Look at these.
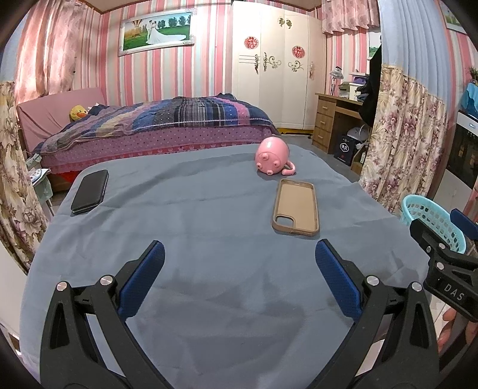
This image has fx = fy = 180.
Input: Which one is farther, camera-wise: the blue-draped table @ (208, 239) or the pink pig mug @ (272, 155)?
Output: The pink pig mug.
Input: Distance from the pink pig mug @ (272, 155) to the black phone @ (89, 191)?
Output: 1.4 ft.
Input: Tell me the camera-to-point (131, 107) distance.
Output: 6.6 ft.
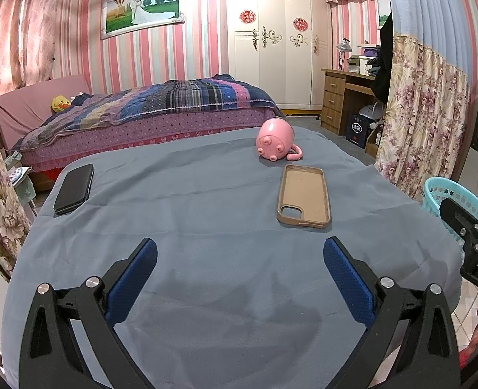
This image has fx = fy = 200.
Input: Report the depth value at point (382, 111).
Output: 5.1 ft.
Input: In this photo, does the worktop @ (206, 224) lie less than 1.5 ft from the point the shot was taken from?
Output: Yes.
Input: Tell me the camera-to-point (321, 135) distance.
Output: 1.8 ft.
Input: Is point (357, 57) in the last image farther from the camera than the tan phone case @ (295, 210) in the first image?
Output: Yes.
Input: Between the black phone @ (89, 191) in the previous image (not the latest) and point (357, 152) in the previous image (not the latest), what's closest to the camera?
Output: The black phone @ (89, 191) in the previous image (not the latest).
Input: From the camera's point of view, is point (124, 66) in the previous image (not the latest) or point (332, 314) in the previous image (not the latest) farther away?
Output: Point (124, 66) in the previous image (not the latest).
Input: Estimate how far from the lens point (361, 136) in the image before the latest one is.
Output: 5.6 ft.
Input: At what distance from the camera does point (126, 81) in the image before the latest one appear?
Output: 7.6 ft.
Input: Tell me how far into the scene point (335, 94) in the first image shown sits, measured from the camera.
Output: 7.1 ft.
